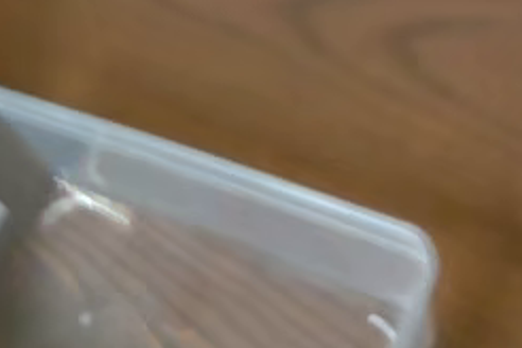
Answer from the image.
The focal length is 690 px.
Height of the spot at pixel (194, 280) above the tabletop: 0 inches
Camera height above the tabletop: 14 inches
